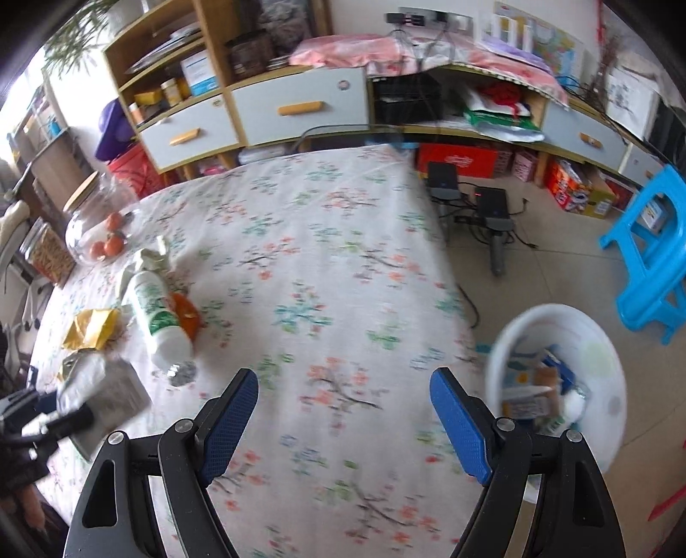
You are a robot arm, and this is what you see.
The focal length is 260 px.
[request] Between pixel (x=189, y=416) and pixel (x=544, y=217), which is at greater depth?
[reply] pixel (x=544, y=217)
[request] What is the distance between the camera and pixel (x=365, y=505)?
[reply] about 13.3 cm
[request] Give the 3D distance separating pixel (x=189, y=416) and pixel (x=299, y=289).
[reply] about 14.6 cm
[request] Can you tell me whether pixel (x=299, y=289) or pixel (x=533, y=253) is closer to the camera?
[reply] pixel (x=299, y=289)
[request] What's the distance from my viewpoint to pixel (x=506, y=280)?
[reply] about 56.8 cm
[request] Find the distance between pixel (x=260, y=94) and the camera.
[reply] about 52.4 cm
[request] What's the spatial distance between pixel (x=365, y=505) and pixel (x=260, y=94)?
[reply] about 82.8 cm
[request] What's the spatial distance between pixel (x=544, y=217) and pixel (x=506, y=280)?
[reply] about 36.9 cm
